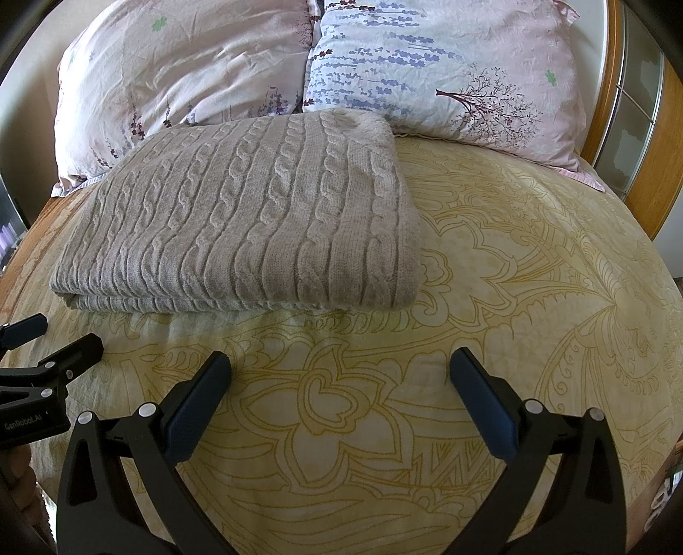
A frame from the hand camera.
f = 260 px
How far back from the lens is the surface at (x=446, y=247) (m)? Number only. 0.157
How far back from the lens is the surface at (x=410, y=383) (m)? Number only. 0.105
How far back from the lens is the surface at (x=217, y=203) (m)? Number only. 0.127
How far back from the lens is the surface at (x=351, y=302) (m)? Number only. 0.097
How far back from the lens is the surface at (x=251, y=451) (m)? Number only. 0.085
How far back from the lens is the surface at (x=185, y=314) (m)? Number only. 0.128
